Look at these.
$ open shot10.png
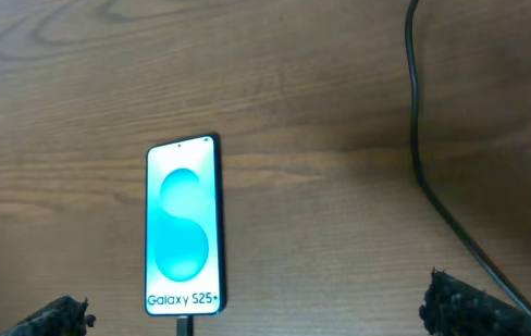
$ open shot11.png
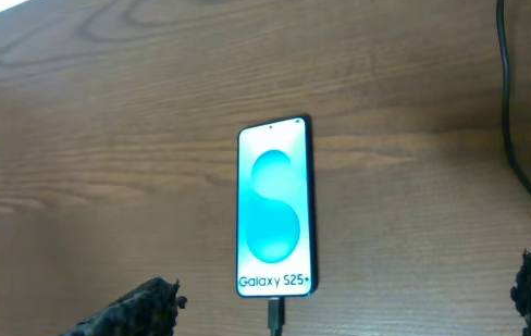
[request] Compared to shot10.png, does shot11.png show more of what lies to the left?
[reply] Yes
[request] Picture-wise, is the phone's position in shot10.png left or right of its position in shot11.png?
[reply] Left
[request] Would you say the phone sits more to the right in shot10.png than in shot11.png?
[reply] No
